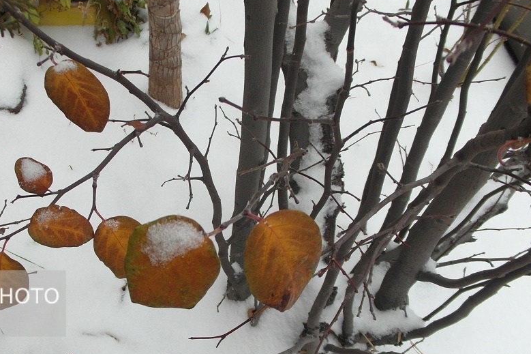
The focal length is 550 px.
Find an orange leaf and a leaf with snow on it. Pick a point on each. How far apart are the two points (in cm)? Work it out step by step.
Orange leaf: at (282, 257), depth ~ 39.1 cm
Leaf with snow on it: at (170, 263), depth ~ 37.8 cm
Gap in the image plane ~ 7.9 cm
Depth gap = 39.1 - 37.8 = 1.3 cm
Straight-line distance = sqrt(gap in the image plane**2 + depth gap**2) = sqrt(7.9**2 + 1.3**2) = 8.0 cm
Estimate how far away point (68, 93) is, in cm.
44.9
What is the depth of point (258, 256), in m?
0.395
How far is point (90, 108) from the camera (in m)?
0.457
